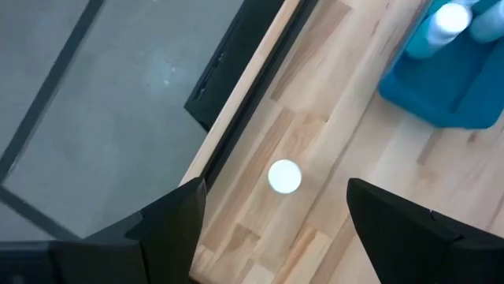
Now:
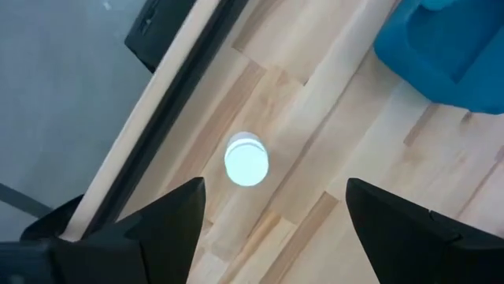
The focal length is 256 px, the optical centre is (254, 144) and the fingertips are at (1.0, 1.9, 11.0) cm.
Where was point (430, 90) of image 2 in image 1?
[432, 117]
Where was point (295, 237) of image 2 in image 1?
[331, 251]
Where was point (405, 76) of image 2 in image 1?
[408, 108]
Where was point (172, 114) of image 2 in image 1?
[229, 147]
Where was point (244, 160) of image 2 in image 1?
[283, 175]
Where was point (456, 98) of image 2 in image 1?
[455, 120]
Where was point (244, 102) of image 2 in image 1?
[281, 138]
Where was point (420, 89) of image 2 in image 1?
[424, 117]
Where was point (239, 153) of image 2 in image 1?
[279, 169]
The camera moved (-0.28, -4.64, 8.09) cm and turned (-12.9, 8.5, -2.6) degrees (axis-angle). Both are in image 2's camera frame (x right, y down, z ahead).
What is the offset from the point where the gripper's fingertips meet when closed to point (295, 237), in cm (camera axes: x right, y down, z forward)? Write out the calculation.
Match in image 1: (331, 251)
Lens distortion: small
Without the rotation = (331, 251) rotated by (12.9, -8.5, 2.6) degrees = (284, 188)
Shift in y = 188 - 237 = -49 px
Pixels from centre = 188 - 144 = 44 px
Depth = (focal length × move down - pixels from centre × move ahead) / shift = (256 × (-4.64) - 44 × 8.09) / (-49) = (-1187.84 - 355.96) / (-49) = -1543.8 / (-49) = 31.5 cm
Right of the camera = (x - centre x) × depth / focal length = (295 - 254) × 31.5 / 256 = 5.0 cm
Down from the camera = (y - centre y) × depth / focal length = (237 - 144) × 31.5 / 256 = 11.4 cm
Offset = (right, down, depth) - fingertips = (5.0, 11.4, 31.5) - (1.0, 1.9, 11.0) = (4.0, 9.5, 20.5) cm
Would closing now pinch that exact spot? no
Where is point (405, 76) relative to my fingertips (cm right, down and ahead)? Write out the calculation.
Match in image 1: (408, 108)
Lens distortion: small
Without the rotation = (408, 108) rotated by (12.9, -8.5, 2.6) degrees = (369, 58)
Shift in x = 369 - 405 = -36 px
Pixels from centre = 369 - 254 = 115 px
Depth = (focal length × move right - pixels from centre × move ahead) / shift = (256 × (-0.28) - 115 × 8.09) / (-36) = (-71.68 - 930.35) / (-36) = -1002.03 / (-36) = 27.8 cm
Right of the camera ≈ 16.6 cm
Down from the camera ≈ -7.4 cm
Offset = (right, down, depth) - fingertips = (16.6, -7.4, 27.8) - (1.0, 1.9, 11.0) = (15.6, -9.3, 16.8) cm
Would closing now pinch that exact spot? no
